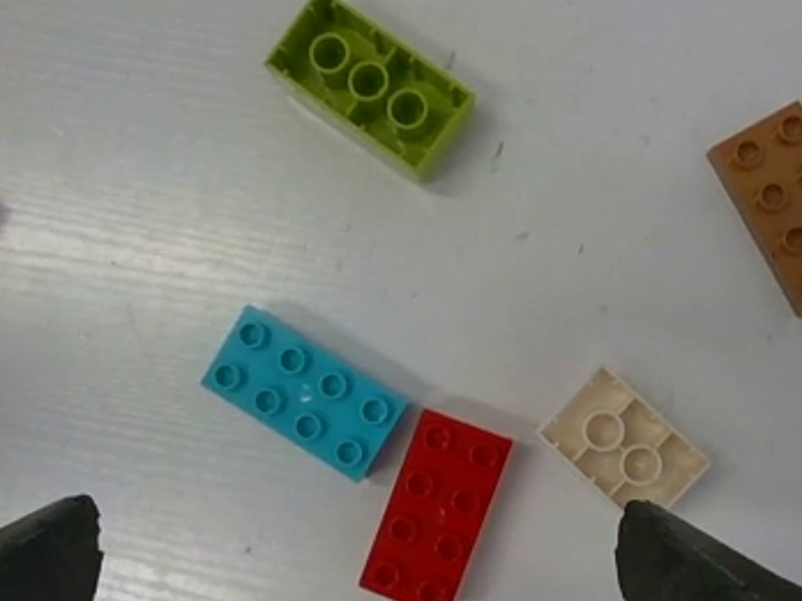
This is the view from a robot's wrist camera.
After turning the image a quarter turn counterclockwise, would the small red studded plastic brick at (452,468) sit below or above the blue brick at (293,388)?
above
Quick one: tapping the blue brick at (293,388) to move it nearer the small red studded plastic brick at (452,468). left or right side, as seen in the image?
left
